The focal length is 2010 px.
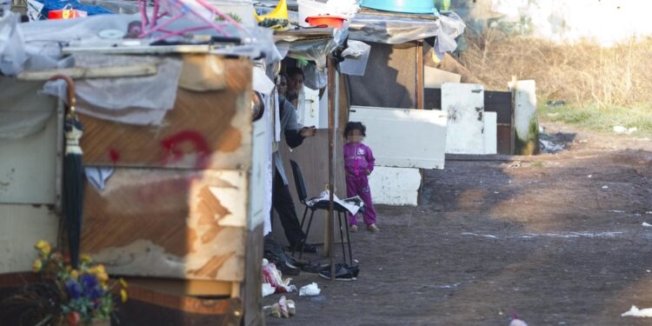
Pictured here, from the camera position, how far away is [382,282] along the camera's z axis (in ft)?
61.6

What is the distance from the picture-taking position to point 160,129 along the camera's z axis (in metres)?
11.6

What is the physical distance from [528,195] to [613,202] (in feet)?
5.86

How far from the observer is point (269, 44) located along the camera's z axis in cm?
1198

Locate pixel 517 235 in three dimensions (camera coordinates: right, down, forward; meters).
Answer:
(2.40, 0.90, 25.14)

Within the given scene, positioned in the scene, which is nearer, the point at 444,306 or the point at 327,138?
the point at 444,306

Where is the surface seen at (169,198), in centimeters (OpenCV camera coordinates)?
(-91, 21, 1162)

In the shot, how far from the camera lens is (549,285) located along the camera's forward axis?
18203mm

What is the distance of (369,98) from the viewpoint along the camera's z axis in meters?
31.7

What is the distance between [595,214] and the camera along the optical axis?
28.5m

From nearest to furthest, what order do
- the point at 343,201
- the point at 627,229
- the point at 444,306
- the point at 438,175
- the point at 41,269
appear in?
the point at 41,269, the point at 444,306, the point at 343,201, the point at 627,229, the point at 438,175

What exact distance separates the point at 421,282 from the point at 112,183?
7.51m

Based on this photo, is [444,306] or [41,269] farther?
[444,306]

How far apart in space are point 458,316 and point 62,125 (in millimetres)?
4843

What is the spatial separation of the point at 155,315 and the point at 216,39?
5.48 ft

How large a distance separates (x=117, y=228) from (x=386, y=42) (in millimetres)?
17935

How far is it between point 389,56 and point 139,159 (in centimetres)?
2000

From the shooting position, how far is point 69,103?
11367 mm

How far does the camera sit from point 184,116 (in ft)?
37.9

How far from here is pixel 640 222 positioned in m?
26.8

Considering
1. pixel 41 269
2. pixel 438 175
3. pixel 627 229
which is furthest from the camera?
pixel 438 175

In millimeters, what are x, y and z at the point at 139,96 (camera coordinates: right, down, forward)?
(-1072, -385, 11539)

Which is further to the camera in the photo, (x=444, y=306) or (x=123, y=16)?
(x=444, y=306)
